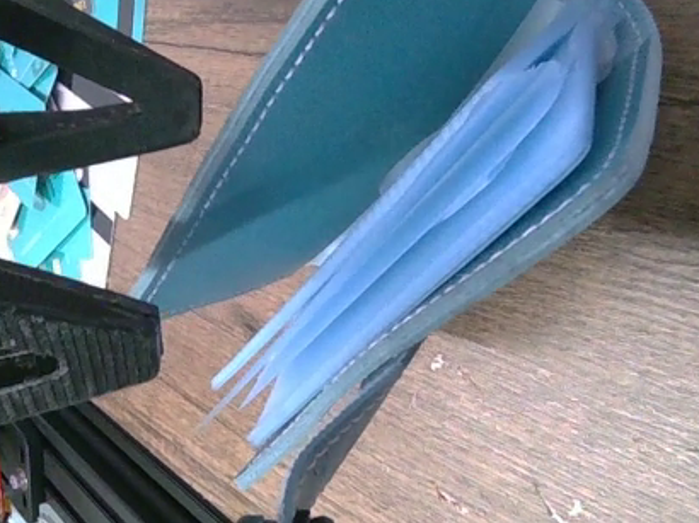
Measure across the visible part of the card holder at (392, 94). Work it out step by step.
Real size: about 4.7 cm
Edge pixels: (277, 44), (485, 295)
Apparent size = sqrt((485 - 277)^2 + (295 - 44)^2) = 326 px
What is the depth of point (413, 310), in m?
0.100
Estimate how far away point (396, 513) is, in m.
0.202
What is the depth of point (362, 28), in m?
0.096
